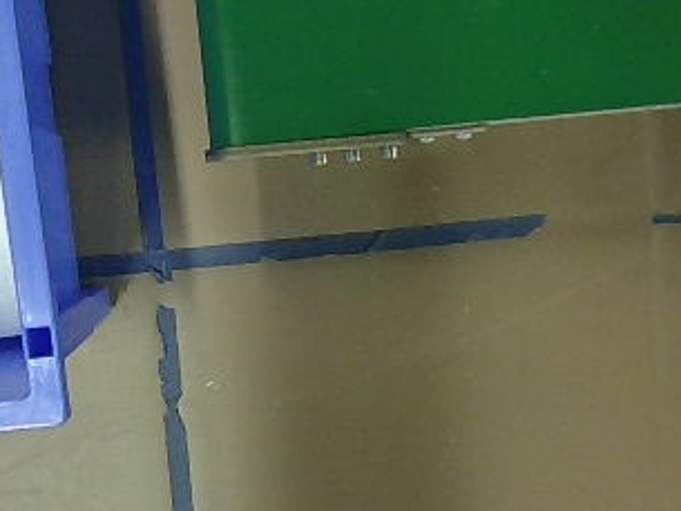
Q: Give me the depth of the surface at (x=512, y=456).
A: The camera is 51.3 cm from the surface at (x=512, y=456).
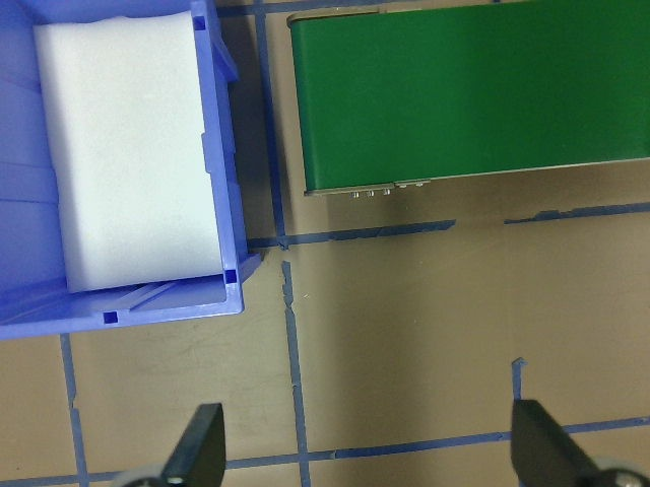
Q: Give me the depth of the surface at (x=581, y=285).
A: The camera is 51.2 cm from the surface at (x=581, y=285).
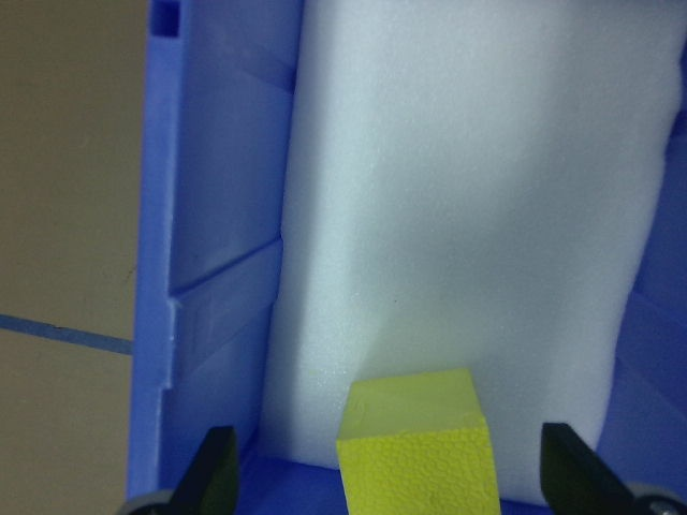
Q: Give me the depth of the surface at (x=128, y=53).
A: The camera is 27.2 cm from the surface at (x=128, y=53).
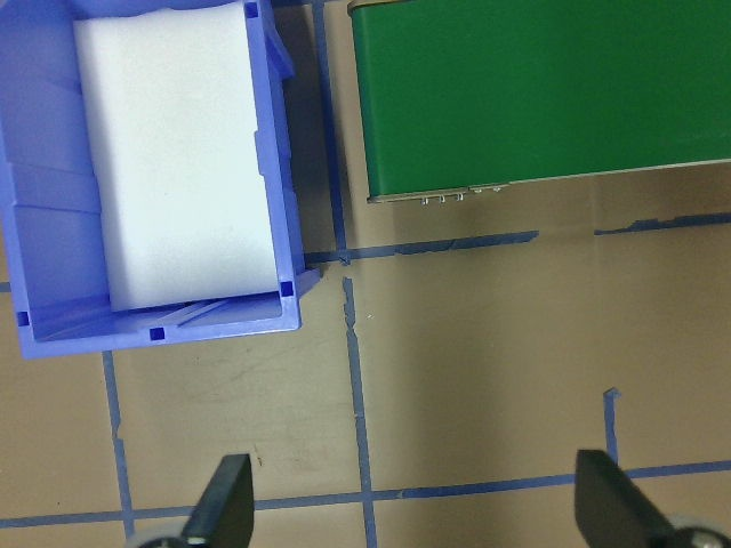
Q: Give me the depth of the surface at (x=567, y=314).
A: The camera is 50.7 cm from the surface at (x=567, y=314).
